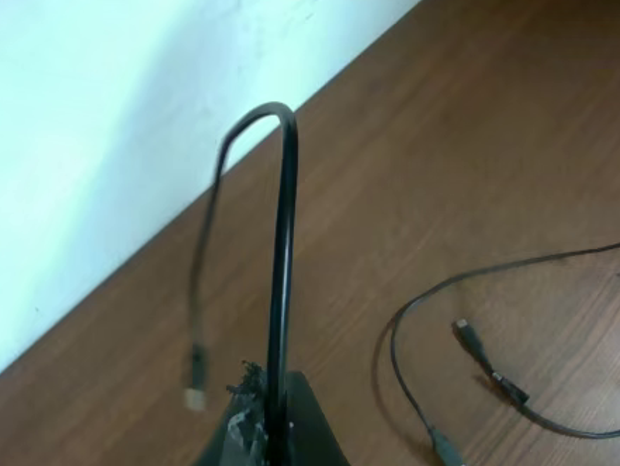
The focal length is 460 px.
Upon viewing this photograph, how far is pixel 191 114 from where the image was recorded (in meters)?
0.470

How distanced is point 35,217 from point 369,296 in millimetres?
325

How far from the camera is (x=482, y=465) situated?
1.267 ft

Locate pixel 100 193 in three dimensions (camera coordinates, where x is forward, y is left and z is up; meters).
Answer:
(0.435, 0.206, 0.039)

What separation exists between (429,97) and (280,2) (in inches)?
9.21

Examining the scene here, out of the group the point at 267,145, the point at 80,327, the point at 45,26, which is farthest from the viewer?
the point at 267,145

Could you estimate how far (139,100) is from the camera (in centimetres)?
41.0

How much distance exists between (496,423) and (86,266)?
16.81 inches

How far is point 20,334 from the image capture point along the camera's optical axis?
0.457 meters

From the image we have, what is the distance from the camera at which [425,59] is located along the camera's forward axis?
0.638m

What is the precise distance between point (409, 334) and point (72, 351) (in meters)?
0.350

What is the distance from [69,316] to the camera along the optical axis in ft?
1.607

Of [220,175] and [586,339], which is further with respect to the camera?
[220,175]

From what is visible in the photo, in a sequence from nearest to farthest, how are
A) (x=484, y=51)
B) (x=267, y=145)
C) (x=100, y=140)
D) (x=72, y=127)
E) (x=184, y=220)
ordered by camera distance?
(x=72, y=127)
(x=100, y=140)
(x=184, y=220)
(x=267, y=145)
(x=484, y=51)

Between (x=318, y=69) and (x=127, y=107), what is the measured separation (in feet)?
0.919

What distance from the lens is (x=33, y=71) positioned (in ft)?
1.059

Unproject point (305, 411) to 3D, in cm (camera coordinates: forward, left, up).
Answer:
(7.5, 0.1, -2.9)

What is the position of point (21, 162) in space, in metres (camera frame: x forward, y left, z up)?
(0.356, 0.234, 0.057)

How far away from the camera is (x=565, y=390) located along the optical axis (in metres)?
0.410

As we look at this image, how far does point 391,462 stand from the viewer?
1.288 ft

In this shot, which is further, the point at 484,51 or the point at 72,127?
the point at 484,51

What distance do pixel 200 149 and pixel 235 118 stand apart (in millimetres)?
56
